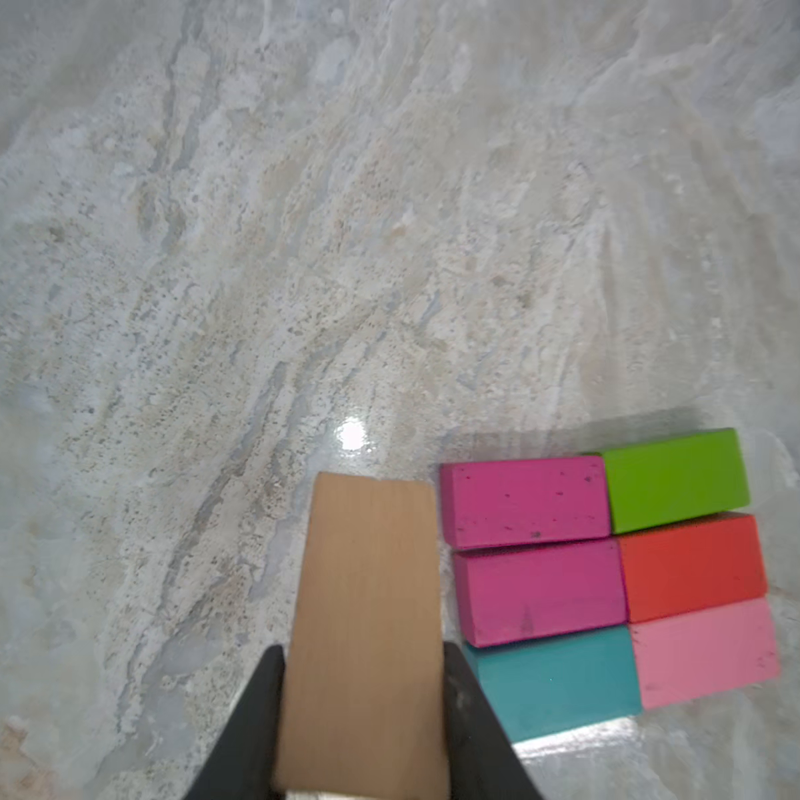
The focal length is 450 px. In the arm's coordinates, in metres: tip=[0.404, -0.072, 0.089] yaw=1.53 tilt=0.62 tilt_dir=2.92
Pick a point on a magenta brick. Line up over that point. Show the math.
Magenta brick: at (537, 501)
Going straight down, the gripper lands at: (361, 660)
Error right in the picture ≈ 0.073 m
Error up in the picture ≈ 0.027 m
Picture right, in the arm's axes = (cos(yaw), sin(yaw)) = (cos(1.53), sin(1.53)) = (0.041, 0.999)
Picture up, in the arm's axes = (-sin(yaw), cos(yaw)) = (-0.999, 0.041)
Move = error right · picture right + error up · picture up = 0.073 · (0.041, 0.999) + 0.027 · (-0.999, 0.041) = (-0.024, 0.074) m
Target = tip + move = (0.404, -0.072) + (-0.024, 0.074) = (0.380, 0.002) m
Distance to move = √((-0.024)² + 0.074²) = 0.078 m
Lined up to begin with (within 0.02 m)? 0.078 ≥ 0.02, so no
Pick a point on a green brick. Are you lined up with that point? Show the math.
Green brick: at (679, 479)
Going straight down, the gripper lands at: (361, 660)
Error right in the picture ≈ 0.132 m
Error up in the picture ≈ 0.034 m
Picture right, in the arm's axes = (cos(yaw), sin(yaw)) = (cos(1.53), sin(1.53)) = (0.041, 0.999)
Picture up, in the arm's axes = (-sin(yaw), cos(yaw)) = (-0.999, 0.041)
Move = error right · picture right + error up · picture up = 0.132 · (0.041, 0.999) + 0.034 · (-0.999, 0.041) = (-0.029, 0.133) m
Target = tip + move = (0.404, -0.072) + (-0.029, 0.133) = (0.375, 0.061) m
Distance to move = √((-0.029)² + 0.133²) = 0.136 m
Lined up (within 0.02 m)? 0.136 ≥ 0.02, so no
